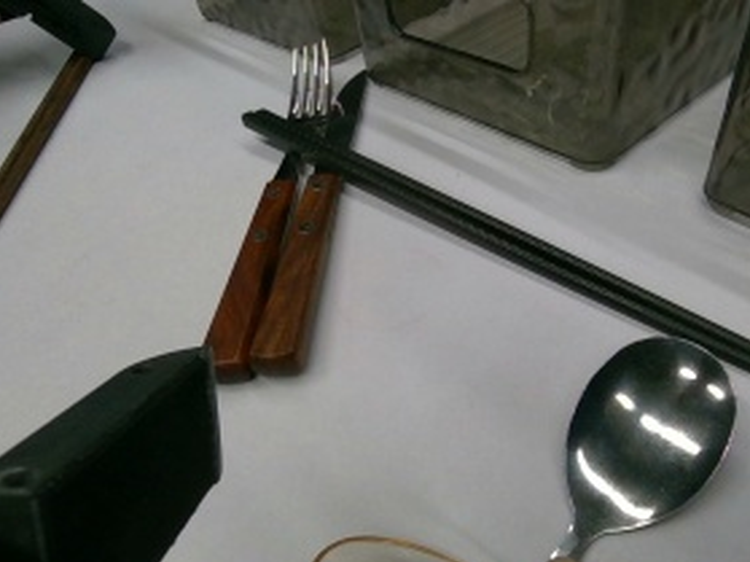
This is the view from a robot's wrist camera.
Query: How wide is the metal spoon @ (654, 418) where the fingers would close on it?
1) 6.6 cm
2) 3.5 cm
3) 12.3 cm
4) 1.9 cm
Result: 2)
